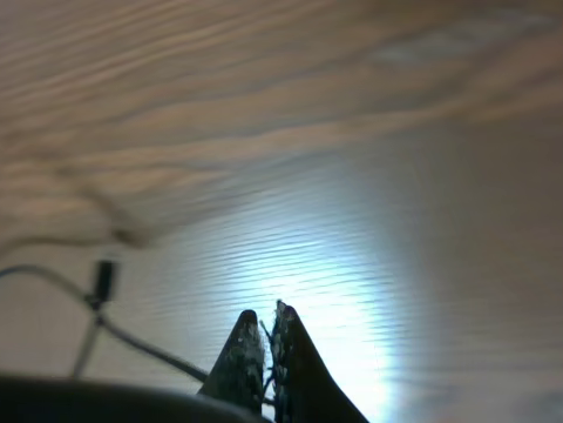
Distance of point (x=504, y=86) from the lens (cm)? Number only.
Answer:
21.1
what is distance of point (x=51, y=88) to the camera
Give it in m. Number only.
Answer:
0.249
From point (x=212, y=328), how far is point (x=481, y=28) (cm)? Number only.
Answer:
25.4
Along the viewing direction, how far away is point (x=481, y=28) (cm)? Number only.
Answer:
20.5
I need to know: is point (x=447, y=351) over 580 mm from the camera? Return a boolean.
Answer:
False
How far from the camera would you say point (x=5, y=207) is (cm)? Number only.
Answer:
28.2
